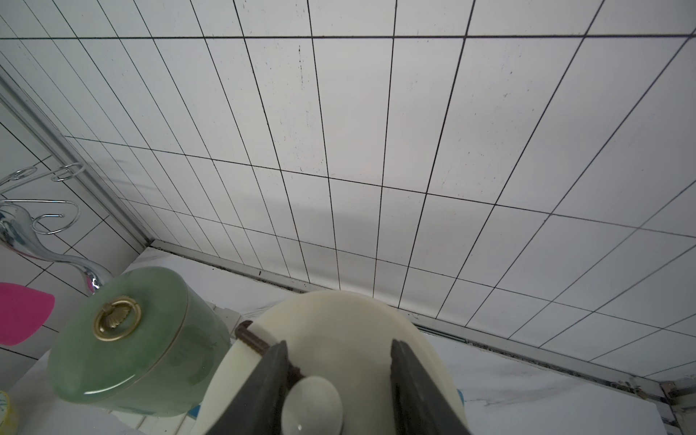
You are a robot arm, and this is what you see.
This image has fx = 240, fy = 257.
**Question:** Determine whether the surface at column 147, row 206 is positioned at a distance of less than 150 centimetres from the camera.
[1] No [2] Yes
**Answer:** [2] Yes

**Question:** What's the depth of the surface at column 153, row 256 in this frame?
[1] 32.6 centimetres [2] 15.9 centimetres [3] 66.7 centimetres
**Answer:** [3] 66.7 centimetres

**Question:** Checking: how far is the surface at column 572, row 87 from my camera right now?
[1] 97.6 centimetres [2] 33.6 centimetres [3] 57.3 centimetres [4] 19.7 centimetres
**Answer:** [4] 19.7 centimetres

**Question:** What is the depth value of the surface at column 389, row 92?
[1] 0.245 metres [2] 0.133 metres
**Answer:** [1] 0.245 metres

